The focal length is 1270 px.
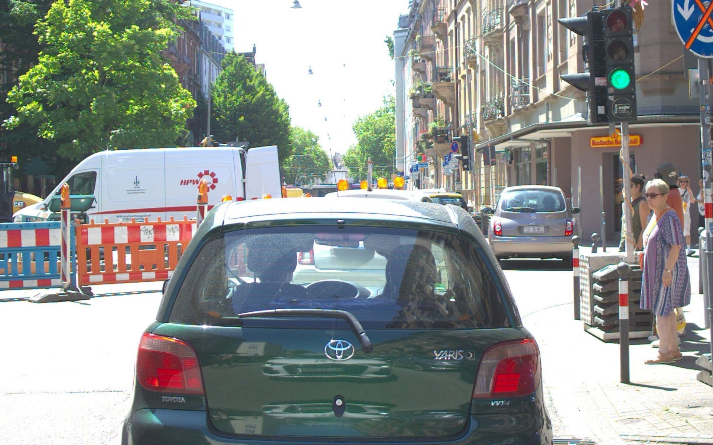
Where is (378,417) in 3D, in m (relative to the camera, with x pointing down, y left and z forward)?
(0.70, -0.09, 4.47)

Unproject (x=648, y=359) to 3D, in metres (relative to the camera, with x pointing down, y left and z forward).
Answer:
(1.23, -2.57, 11.14)

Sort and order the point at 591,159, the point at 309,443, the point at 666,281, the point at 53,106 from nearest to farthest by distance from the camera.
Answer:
the point at 309,443, the point at 666,281, the point at 591,159, the point at 53,106

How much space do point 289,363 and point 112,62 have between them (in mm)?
36998

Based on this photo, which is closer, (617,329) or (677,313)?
(677,313)

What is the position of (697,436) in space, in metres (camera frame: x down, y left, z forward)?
(1.37, -2.17, 8.05)

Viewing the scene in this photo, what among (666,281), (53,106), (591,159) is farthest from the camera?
(53,106)

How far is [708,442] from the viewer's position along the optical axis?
7.92m

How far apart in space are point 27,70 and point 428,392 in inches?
1660

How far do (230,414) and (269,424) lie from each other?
5.6 inches

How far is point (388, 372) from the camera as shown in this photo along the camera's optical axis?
14.5ft

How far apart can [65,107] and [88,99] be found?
4.43 metres

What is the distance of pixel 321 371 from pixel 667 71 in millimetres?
29886

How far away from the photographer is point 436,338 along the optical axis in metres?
4.59

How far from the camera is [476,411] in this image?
450 centimetres

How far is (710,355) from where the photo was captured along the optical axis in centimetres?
989

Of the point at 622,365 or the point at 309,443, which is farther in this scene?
the point at 622,365

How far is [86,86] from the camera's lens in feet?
127

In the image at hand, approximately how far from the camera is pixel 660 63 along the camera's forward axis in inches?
1290

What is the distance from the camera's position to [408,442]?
4.40 metres

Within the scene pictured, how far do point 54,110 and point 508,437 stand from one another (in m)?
34.6

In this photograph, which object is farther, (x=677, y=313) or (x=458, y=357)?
(x=677, y=313)

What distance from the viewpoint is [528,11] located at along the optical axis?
145 feet
